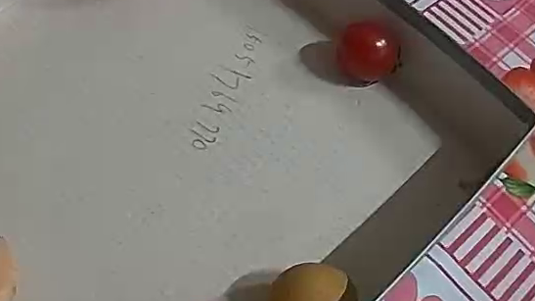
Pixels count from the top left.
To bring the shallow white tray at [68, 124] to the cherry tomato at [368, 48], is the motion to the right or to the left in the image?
right
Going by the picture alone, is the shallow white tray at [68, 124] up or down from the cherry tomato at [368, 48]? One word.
down
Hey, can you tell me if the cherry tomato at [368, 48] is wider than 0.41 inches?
yes
